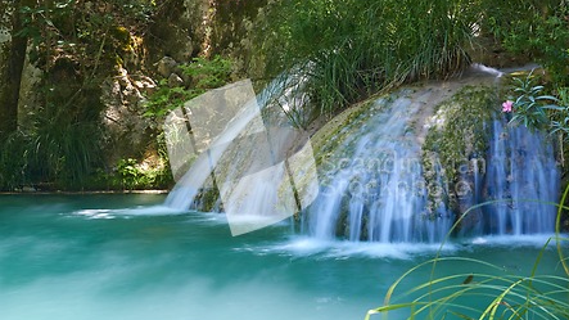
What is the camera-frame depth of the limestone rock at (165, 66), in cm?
857.0
